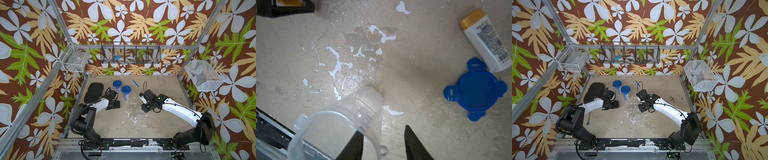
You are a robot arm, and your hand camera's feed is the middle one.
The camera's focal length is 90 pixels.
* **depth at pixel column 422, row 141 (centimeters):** 21.8
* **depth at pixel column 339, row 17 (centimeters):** 19.9
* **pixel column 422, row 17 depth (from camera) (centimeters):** 19.2
